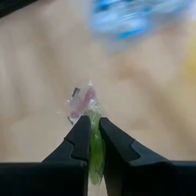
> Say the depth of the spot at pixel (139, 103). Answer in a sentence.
Measured from the camera, the spot at pixel (139, 103) is 25 centimeters away.
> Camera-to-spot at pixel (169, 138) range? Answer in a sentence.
The depth of the spot at pixel (169, 138) is 22 centimeters.
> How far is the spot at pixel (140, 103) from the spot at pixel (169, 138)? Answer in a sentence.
The distance separating the spot at pixel (140, 103) and the spot at pixel (169, 138) is roughly 6 centimeters.
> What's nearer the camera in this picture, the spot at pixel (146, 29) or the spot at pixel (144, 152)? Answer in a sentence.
Between the spot at pixel (144, 152) and the spot at pixel (146, 29), the nearer to the camera turns out to be the spot at pixel (144, 152).
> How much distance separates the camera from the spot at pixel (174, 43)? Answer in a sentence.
From the look of it, the spot at pixel (174, 43) is 29 centimeters from the camera.
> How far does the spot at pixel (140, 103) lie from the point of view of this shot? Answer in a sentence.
The estimated depth of the spot at pixel (140, 103) from the camera is 25 centimeters.
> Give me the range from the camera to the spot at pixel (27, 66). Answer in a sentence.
The spot at pixel (27, 66) is at a depth of 31 centimeters.
